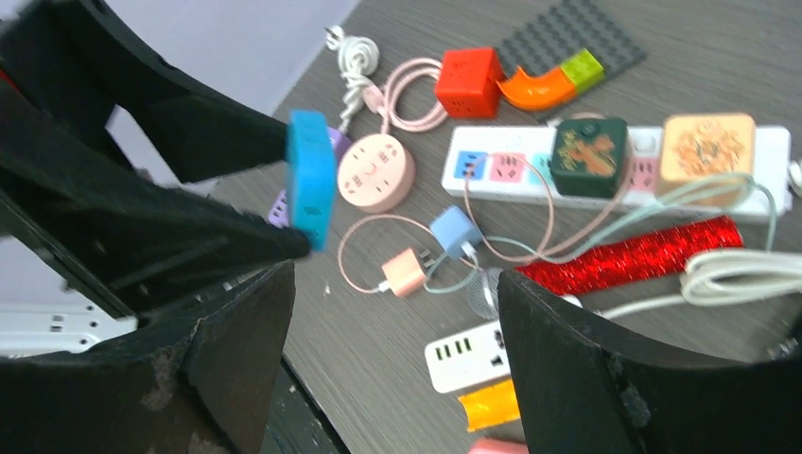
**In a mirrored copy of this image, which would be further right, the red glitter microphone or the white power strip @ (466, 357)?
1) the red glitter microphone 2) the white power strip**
2

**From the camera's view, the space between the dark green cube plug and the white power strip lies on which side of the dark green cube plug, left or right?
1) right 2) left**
2

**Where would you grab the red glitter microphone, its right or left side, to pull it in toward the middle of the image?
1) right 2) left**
2

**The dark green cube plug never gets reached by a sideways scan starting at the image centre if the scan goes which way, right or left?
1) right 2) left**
2

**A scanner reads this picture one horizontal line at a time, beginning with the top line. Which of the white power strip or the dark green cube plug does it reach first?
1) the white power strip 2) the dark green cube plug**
2

